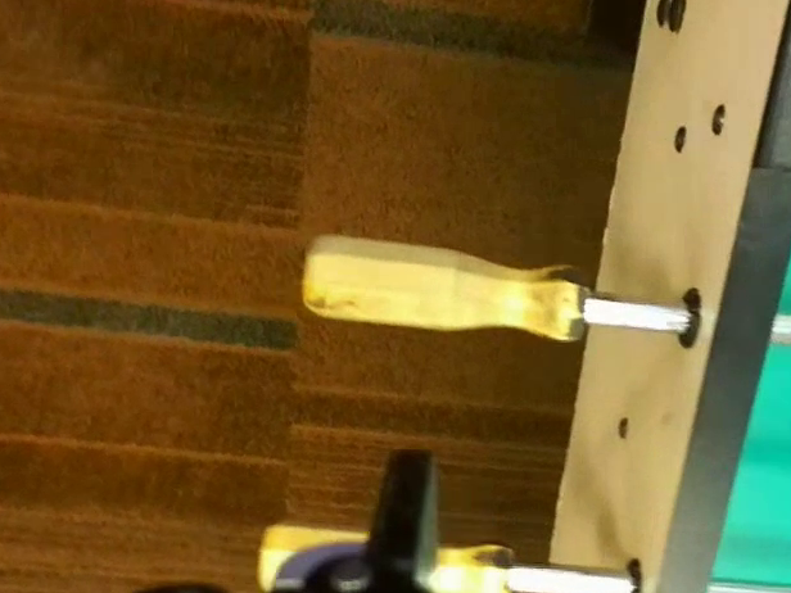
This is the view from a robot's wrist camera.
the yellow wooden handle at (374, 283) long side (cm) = 12.1
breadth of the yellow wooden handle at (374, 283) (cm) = 3.6
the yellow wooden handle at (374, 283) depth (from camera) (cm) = 40.7
